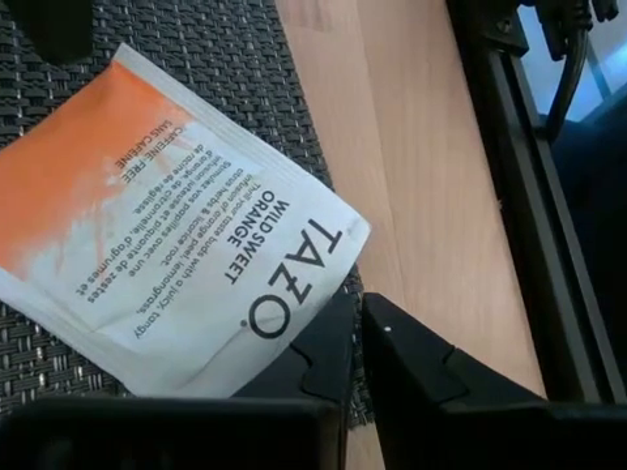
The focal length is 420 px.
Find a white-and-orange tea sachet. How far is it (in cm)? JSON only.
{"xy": [143, 223], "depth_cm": 9.5}
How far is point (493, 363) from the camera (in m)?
0.115
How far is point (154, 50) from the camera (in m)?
0.115
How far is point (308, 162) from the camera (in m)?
0.119
